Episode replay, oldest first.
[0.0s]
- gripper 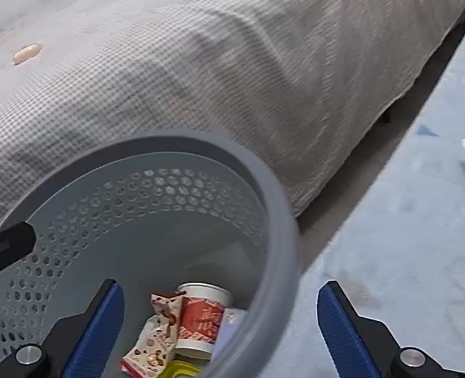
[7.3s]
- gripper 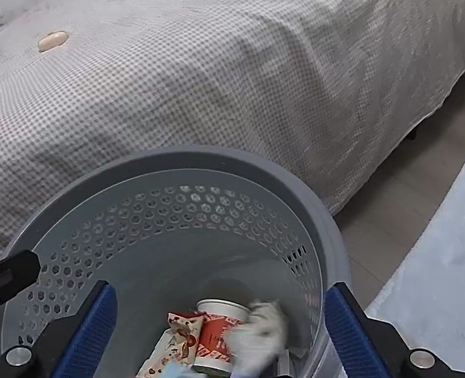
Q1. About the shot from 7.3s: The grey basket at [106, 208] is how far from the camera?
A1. 12.3 in.

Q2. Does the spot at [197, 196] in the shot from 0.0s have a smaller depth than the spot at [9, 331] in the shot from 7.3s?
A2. No.

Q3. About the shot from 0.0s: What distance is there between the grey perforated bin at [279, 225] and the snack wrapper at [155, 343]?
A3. 11.0 in.

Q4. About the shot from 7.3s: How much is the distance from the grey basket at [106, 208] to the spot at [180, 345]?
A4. 7.4 in.

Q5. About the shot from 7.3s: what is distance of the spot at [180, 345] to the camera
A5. 15.1 in.

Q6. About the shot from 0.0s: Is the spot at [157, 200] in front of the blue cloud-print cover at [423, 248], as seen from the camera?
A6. No.

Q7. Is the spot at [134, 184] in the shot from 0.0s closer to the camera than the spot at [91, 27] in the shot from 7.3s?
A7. Yes.

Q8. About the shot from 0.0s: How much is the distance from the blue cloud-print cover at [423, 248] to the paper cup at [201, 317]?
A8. 11.0 in.

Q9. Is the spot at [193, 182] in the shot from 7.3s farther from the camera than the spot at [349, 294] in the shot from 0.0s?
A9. Yes.

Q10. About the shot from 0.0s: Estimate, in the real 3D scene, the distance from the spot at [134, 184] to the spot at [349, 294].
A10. 9.4 in.

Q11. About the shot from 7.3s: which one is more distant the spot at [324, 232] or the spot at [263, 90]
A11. The spot at [263, 90].

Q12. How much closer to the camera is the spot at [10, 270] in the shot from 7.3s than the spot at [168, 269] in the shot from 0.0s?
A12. 10.8 in.

